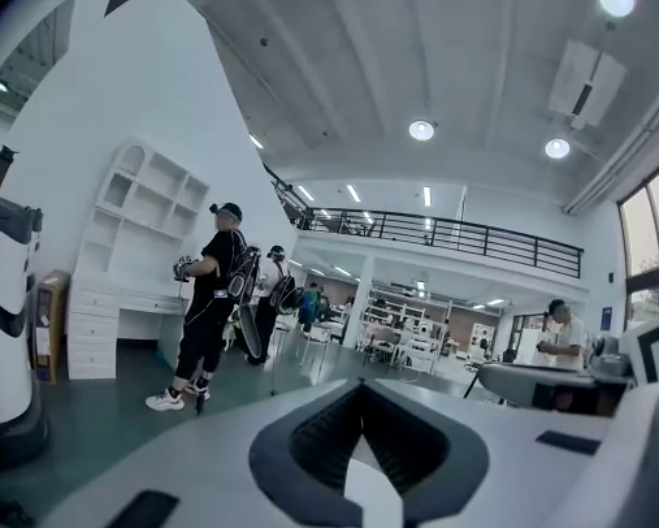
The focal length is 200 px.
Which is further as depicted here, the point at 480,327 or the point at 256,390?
the point at 480,327

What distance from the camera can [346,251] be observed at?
5.690 metres

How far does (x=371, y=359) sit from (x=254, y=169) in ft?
14.860

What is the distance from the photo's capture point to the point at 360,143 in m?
6.366

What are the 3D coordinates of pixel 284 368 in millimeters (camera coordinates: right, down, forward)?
(-717, 1550, 2721)

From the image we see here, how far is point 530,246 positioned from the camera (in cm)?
342.4

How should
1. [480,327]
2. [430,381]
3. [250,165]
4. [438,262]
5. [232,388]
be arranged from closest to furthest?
[232,388]
[250,165]
[430,381]
[438,262]
[480,327]

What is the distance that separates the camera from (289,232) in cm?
390.0

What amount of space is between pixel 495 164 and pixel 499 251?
8.879 ft

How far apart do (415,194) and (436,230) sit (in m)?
2.954

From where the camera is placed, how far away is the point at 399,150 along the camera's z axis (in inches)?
223.73

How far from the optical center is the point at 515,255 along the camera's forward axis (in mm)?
3619

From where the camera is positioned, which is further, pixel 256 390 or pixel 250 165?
pixel 250 165

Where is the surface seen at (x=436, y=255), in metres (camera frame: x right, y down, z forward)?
(2.564, -0.236, 4.323)

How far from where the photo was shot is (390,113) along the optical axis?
4923 mm

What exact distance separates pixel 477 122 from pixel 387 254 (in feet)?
14.859

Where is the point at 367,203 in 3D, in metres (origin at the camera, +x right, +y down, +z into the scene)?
(1.720, -2.873, 8.980)

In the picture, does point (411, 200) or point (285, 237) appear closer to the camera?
point (285, 237)

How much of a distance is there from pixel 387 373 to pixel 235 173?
4.386m

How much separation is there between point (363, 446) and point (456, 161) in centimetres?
679.3

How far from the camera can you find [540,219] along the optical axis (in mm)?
3689

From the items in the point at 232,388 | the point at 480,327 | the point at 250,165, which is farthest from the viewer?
the point at 480,327

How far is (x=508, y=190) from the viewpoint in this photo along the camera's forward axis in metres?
3.991
